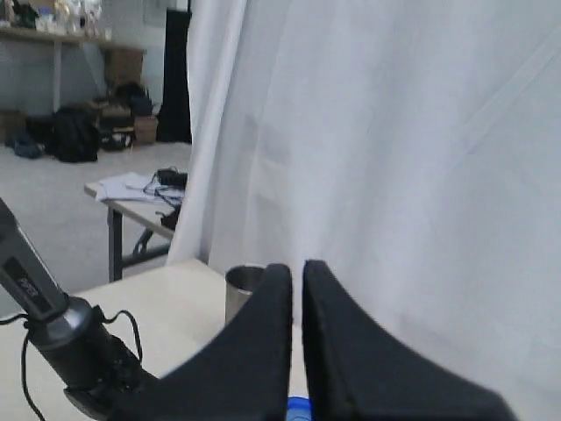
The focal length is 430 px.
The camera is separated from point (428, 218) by 25.1 in.
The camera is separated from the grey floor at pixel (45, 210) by 111.5 in.
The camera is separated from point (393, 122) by 25.6 in.
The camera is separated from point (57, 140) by 155.1 in.
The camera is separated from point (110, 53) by 170.0 in.
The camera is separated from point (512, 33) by 20.8 in.
